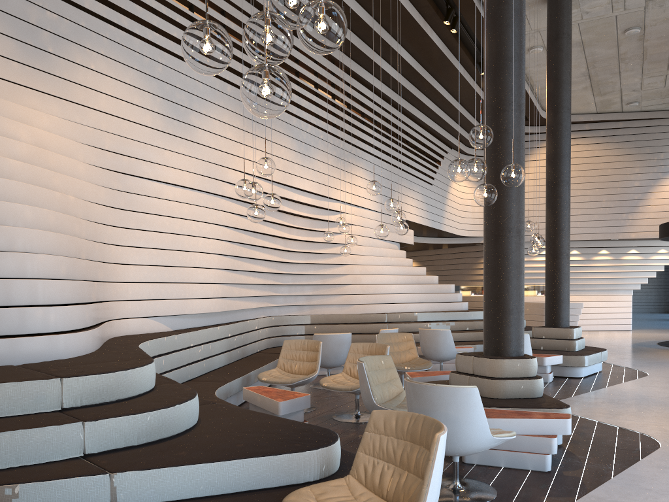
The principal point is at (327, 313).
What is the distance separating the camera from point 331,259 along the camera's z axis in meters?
10.1

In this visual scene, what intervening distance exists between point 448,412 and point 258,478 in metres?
1.32

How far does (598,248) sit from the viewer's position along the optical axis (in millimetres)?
17127

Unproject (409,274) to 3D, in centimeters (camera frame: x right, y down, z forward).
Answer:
(164, -78, 1149)

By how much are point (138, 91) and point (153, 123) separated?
333mm

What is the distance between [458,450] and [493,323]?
6.93ft

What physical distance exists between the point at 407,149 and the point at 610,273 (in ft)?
27.8

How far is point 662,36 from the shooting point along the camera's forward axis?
36.3ft

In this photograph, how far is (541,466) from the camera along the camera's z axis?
166 inches

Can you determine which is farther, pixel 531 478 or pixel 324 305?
pixel 324 305

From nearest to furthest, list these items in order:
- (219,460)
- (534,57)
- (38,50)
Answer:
(219,460)
(38,50)
(534,57)

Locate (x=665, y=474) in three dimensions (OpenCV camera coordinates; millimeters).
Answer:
(2415, 1155, 4121)

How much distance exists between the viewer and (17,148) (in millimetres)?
4432

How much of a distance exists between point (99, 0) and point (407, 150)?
27.9 feet

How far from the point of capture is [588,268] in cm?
1742

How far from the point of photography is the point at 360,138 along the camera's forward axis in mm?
10674

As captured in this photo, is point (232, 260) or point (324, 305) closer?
point (232, 260)

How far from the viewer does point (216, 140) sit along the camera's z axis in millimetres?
6975

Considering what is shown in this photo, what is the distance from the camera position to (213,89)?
6921mm

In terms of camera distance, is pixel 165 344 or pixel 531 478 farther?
pixel 165 344

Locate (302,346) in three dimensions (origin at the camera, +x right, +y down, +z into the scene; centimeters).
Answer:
(-30, 39, 681)

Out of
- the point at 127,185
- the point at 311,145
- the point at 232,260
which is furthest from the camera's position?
the point at 311,145

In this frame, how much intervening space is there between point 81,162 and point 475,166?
136 inches
